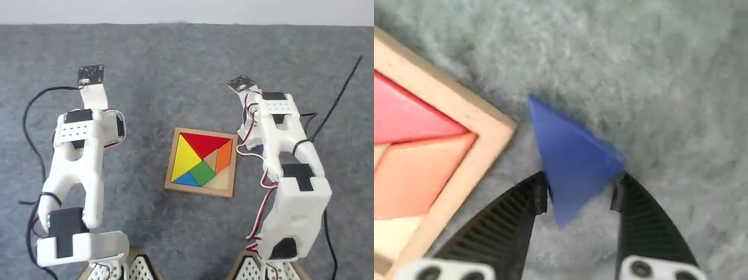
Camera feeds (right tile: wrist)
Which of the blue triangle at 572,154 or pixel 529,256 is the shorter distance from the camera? The blue triangle at 572,154
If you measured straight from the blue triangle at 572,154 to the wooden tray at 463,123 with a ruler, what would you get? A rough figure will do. 4 centimetres
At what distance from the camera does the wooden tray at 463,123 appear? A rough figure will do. 10 centimetres
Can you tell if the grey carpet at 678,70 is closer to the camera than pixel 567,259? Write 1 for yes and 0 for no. 1
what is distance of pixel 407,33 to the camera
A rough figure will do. 10 centimetres
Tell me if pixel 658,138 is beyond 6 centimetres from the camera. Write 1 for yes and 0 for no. 1
